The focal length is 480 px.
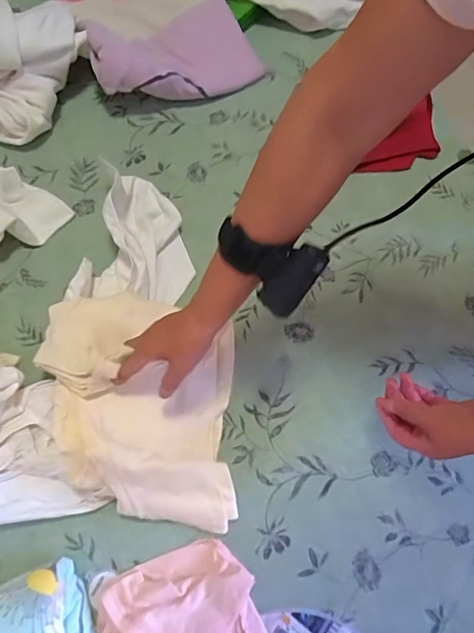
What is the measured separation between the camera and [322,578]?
0.590 meters

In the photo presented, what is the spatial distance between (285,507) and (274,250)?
338mm

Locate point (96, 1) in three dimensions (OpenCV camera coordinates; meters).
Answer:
(-0.248, -0.557, 0.802)

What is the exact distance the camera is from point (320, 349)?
67.0 cm

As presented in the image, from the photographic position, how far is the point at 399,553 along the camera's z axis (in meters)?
0.596

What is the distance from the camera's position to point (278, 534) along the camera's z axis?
0.601 m

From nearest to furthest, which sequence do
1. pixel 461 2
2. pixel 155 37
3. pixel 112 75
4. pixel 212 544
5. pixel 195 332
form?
pixel 461 2
pixel 195 332
pixel 212 544
pixel 112 75
pixel 155 37

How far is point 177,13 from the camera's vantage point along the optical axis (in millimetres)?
830

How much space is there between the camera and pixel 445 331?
677 mm

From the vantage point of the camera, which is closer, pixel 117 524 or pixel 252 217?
pixel 252 217

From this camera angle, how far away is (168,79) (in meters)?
0.751

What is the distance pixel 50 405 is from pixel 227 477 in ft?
0.762

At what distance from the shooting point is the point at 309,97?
34.3 cm

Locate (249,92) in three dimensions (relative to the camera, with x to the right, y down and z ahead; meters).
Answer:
(0.021, -0.395, 0.812)

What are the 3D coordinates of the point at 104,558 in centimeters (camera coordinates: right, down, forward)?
(-15.4, 27.7, 60.1)

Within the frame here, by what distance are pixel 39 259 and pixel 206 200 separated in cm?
26.4

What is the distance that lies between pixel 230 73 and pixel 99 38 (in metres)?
0.222

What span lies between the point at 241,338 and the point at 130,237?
0.671 feet

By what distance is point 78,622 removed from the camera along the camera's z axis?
0.559m

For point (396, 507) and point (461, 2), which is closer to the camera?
point (461, 2)

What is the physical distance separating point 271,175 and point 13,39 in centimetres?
58.1

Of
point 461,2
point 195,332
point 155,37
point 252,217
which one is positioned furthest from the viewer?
point 155,37
